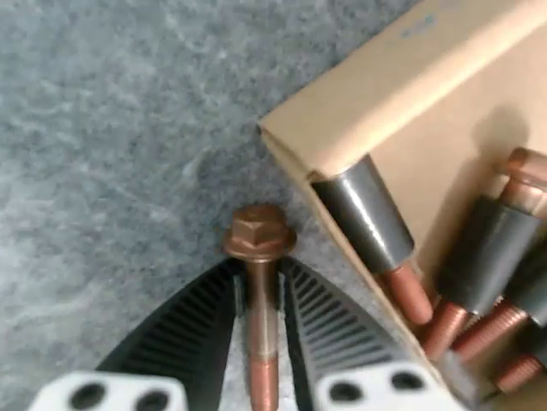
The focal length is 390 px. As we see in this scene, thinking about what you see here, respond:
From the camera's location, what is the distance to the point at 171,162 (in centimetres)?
10.3

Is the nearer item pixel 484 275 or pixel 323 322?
pixel 323 322

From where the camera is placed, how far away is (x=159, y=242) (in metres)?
0.109

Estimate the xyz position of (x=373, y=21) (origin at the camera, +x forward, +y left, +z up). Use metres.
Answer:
(0.101, -0.026, 0.047)

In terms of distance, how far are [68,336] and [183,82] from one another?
0.261 feet

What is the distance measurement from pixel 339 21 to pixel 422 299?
0.284 ft

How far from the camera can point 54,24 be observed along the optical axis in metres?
0.090

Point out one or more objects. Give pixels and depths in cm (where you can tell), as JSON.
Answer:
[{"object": "copper bolt", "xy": [258, 297], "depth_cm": 11.3}, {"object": "cardboard box", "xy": [403, 81]}]

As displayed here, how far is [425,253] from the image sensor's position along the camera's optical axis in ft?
0.417

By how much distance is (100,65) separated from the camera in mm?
94

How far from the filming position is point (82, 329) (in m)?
0.113

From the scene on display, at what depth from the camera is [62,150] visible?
0.322 ft

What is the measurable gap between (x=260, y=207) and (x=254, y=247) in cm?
1.2

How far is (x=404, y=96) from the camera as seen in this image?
76 mm

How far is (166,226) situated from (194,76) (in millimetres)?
41

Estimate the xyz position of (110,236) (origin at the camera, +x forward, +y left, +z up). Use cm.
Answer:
(10.6, 4.5, -0.8)

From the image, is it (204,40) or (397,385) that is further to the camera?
(204,40)

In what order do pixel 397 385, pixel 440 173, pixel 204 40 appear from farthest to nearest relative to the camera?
pixel 440 173 > pixel 204 40 > pixel 397 385
